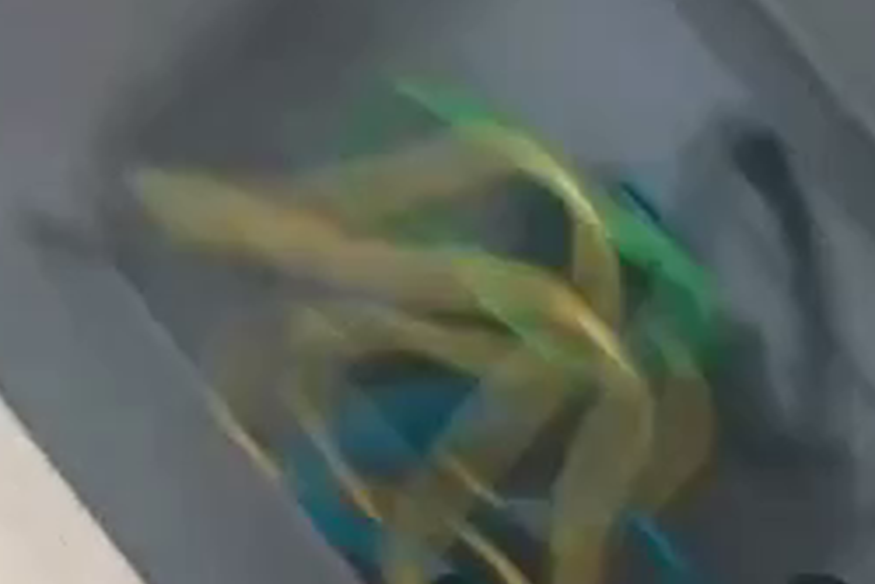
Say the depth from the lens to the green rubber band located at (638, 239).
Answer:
Roughly 19.2 cm from the viewpoint.
